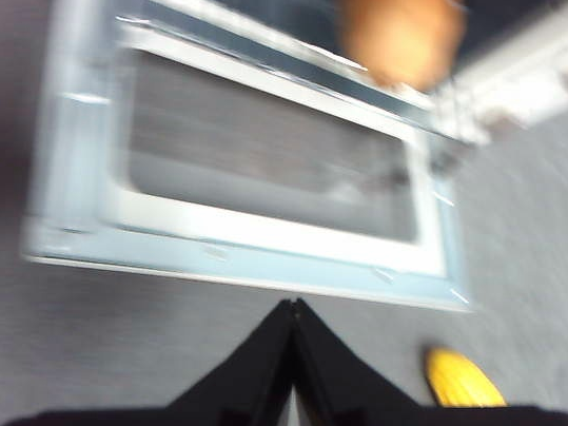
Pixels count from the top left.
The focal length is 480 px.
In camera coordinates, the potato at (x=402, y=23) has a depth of 29.3 centimeters.
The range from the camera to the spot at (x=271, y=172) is 34.8 centimeters.
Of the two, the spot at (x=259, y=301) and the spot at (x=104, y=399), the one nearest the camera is the spot at (x=104, y=399).
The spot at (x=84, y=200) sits 22.5 centimeters from the camera.
